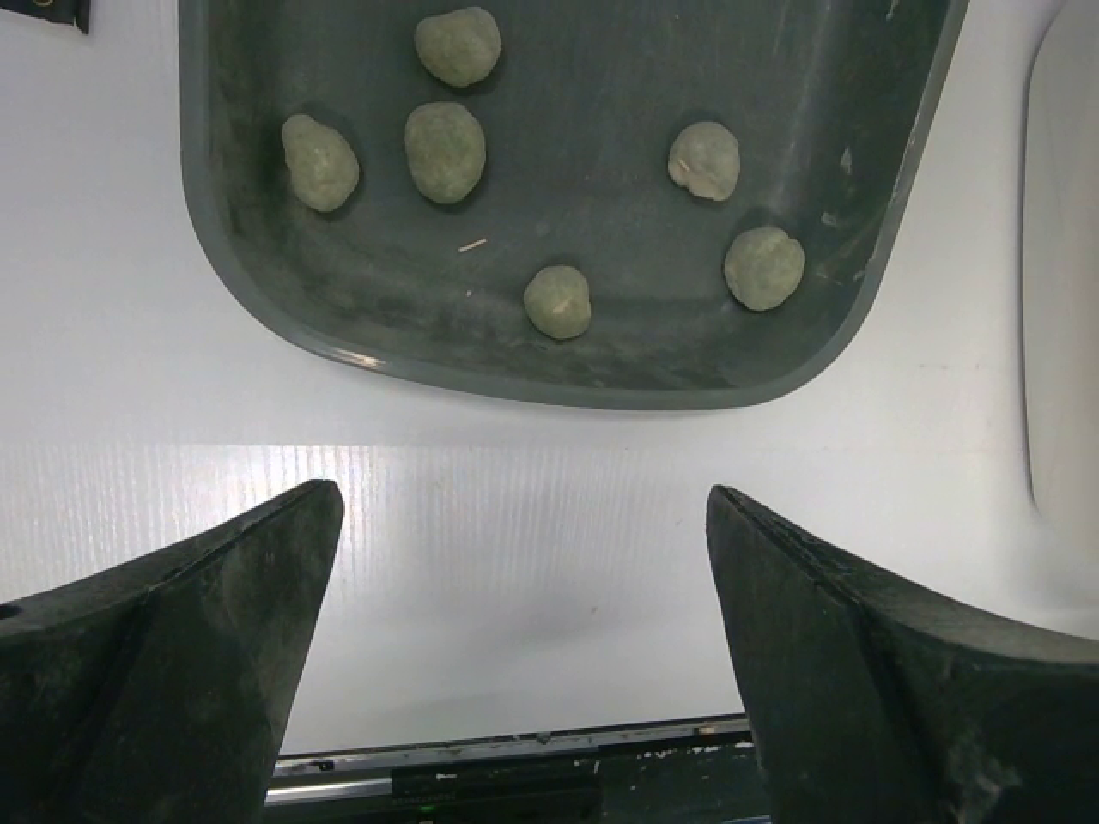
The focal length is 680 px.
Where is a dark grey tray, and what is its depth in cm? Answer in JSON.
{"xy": [826, 86], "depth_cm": 29.2}
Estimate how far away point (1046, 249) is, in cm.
34.2
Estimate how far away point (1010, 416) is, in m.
0.378
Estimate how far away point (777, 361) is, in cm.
27.9
